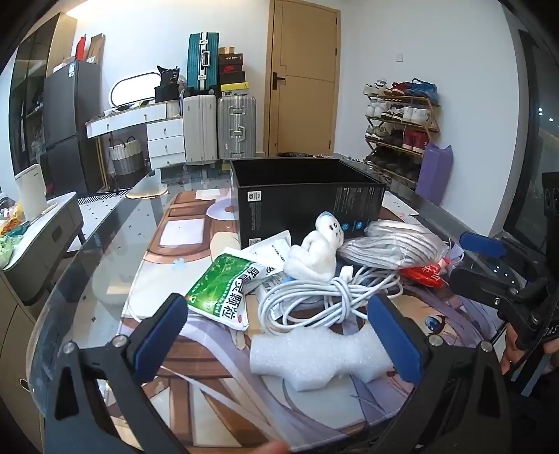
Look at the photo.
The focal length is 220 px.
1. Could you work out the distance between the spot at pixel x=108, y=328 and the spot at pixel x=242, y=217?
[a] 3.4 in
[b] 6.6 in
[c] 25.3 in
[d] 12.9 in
[b] 6.6 in
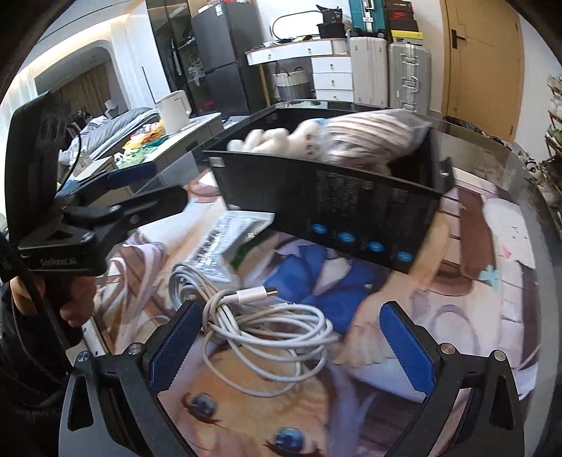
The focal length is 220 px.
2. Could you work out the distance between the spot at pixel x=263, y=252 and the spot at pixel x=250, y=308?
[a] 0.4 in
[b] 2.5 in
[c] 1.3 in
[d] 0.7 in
[b] 2.5 in
